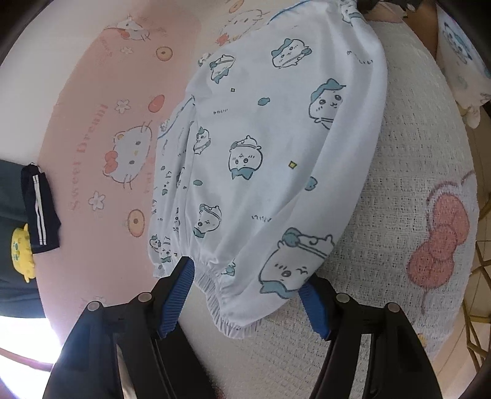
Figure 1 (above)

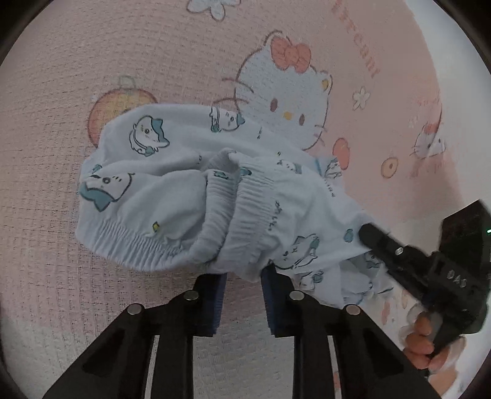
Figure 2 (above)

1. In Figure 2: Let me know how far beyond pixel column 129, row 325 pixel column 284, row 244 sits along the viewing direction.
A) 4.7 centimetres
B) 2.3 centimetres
A
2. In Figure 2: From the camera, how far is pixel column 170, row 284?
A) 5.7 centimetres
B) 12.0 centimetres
B
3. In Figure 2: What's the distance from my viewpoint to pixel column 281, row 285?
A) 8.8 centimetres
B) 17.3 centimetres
A
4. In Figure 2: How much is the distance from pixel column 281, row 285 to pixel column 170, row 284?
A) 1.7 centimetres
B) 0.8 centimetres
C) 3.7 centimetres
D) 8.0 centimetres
D
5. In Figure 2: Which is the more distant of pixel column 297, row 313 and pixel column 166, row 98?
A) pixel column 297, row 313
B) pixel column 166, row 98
B
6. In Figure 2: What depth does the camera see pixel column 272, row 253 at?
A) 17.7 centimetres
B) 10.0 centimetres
B
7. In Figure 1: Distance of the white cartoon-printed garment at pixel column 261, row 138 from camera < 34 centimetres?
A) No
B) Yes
B
